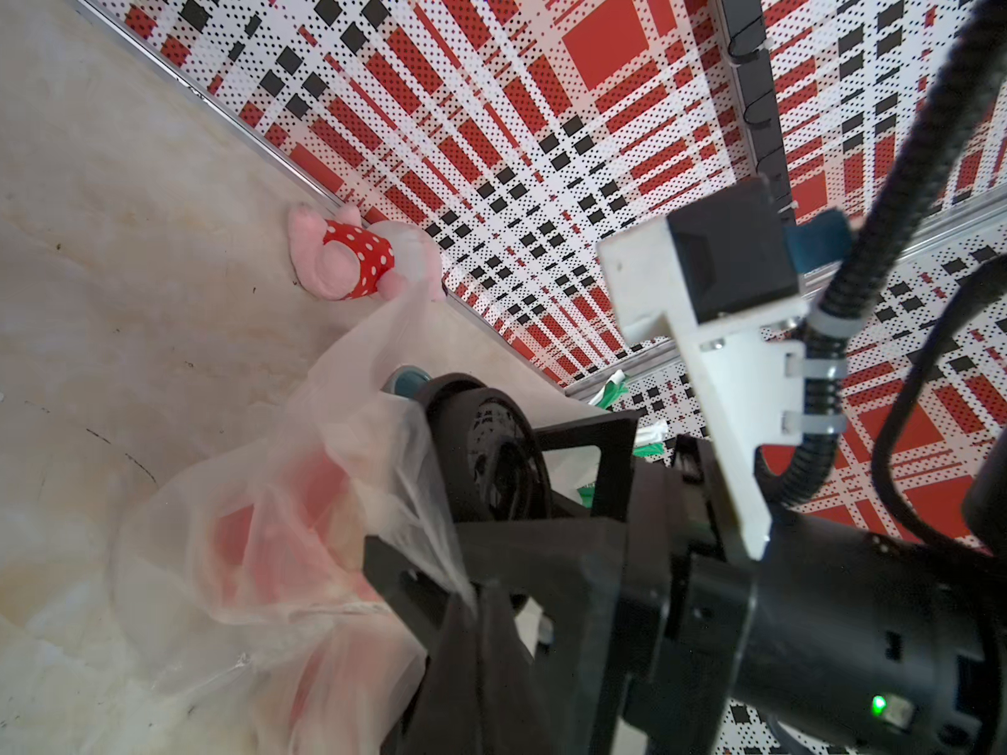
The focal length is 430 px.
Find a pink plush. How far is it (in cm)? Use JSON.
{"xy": [349, 263], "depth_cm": 38.4}
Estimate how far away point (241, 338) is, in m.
0.351
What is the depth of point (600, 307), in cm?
79.5
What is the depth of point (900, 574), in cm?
11.3
